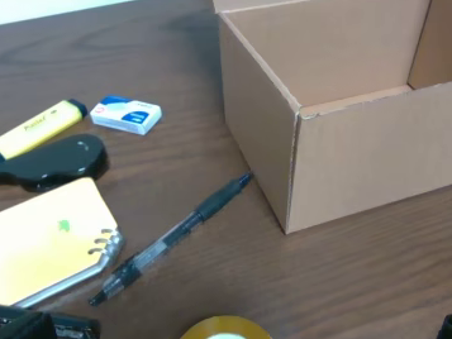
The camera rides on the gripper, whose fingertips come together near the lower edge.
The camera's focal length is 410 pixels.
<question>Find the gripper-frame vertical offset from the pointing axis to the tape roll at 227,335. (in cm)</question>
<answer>The up/down offset of the tape roll at 227,335 from the tool axis, in gripper coordinates, is 9.0 centimeters down.</answer>
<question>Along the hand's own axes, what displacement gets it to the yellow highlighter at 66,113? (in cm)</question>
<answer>You'd move 15.5 centimeters to the left, 2.5 centimeters down and 28.2 centimeters forward.</answer>
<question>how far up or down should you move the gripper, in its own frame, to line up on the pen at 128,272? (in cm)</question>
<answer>The TCP, moving up or down in gripper coordinates to center on the pen at 128,272, needs to go 8.5 centimeters down.</answer>
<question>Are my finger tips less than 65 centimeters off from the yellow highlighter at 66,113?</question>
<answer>yes</answer>
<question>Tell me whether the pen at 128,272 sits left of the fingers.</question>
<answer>yes</answer>
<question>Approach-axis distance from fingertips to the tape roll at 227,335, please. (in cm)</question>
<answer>About 8.8 centimeters, forward only.</answer>
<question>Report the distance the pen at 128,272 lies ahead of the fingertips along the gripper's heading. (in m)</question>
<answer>Looks like 0.134 meters.</answer>
